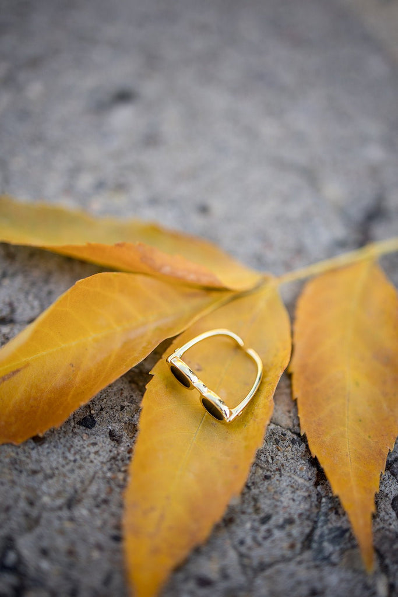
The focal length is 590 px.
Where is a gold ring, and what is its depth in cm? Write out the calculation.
Location: (203, 389)
Opposite edges: (181, 347), (243, 408)
Apparent span = sqrt((243 - 181)^2 + (408 - 347)^2) = 87 px
Actual span: about 1.9 cm
Distance from the camera = focal length * actual span / apparent span = 590 * 1.9 / 87 = 12.9 cm
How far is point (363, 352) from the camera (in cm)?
14.7
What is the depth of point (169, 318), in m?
0.141
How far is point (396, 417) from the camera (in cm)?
13.7
